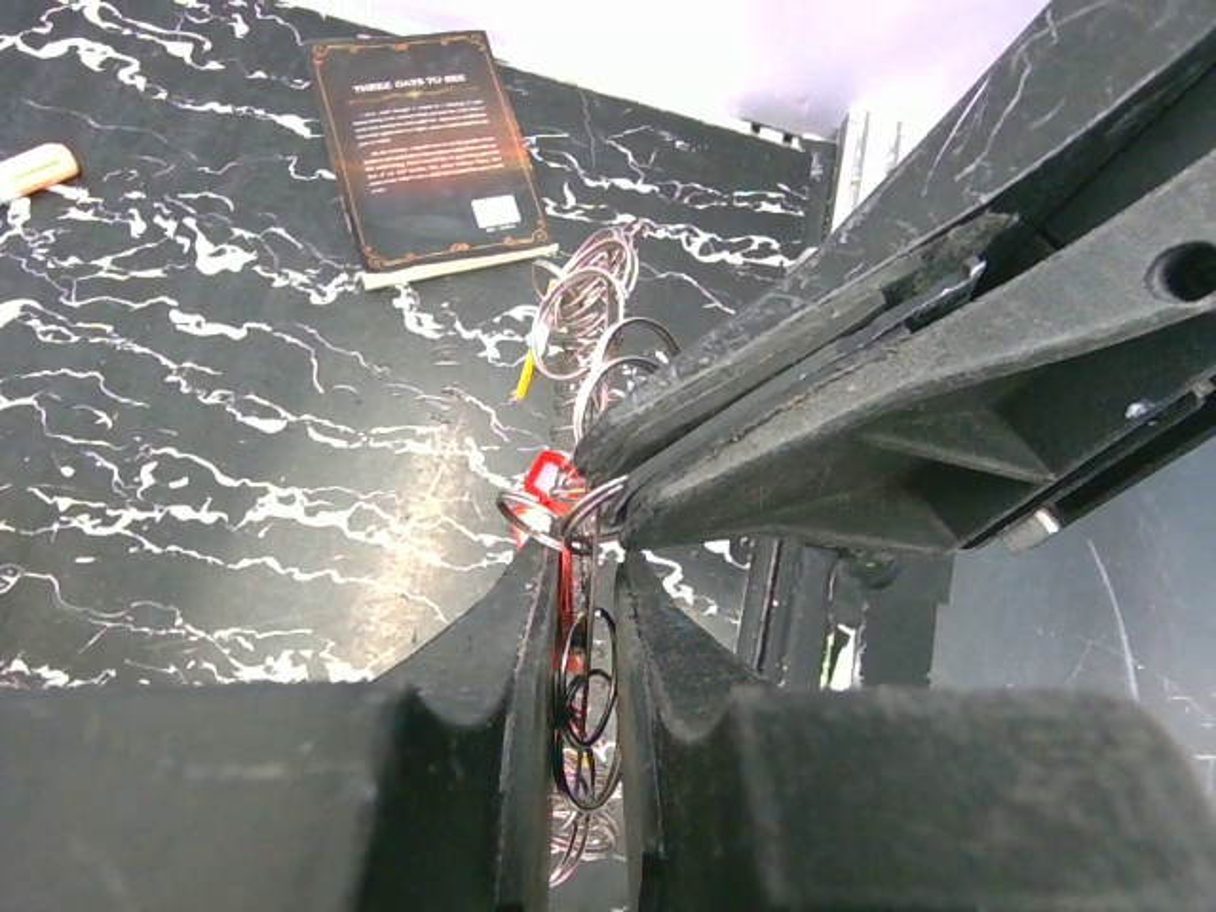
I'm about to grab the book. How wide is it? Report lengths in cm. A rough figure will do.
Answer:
14
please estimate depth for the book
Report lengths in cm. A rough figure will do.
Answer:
56
